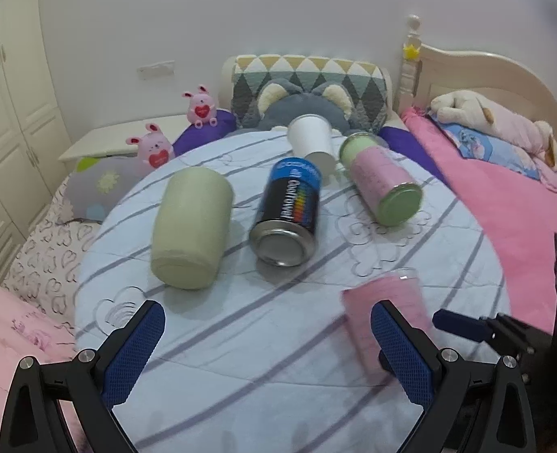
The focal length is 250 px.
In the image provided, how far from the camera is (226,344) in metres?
0.187

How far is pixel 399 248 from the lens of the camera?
0.856 ft

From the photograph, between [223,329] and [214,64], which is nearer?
[223,329]

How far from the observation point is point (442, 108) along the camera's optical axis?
83.7 centimetres

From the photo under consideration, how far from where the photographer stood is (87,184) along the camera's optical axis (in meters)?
0.873

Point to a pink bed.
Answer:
[515, 191]

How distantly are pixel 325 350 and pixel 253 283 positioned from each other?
91 mm

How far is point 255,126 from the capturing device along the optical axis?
0.935m

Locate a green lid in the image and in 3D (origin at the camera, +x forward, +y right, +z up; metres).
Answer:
(401, 205), at (0.262, 0.142, 0.024)

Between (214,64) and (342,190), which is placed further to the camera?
(214,64)

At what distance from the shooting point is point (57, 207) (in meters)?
0.945

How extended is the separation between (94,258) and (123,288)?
0.072 metres

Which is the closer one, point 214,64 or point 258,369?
point 258,369

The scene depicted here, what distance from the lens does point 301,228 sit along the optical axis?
0.692 ft

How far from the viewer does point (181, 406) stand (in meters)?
0.145

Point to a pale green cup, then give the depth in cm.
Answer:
(193, 227), 20.4 cm

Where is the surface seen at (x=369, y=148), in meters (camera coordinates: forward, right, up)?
(0.300, 0.119, 0.101)

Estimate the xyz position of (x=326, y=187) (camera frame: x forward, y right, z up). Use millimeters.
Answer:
(339, 67, 54)

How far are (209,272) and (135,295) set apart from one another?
0.286ft

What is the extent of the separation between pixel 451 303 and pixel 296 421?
189 mm

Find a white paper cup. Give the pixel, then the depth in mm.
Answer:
(312, 142), 329 mm
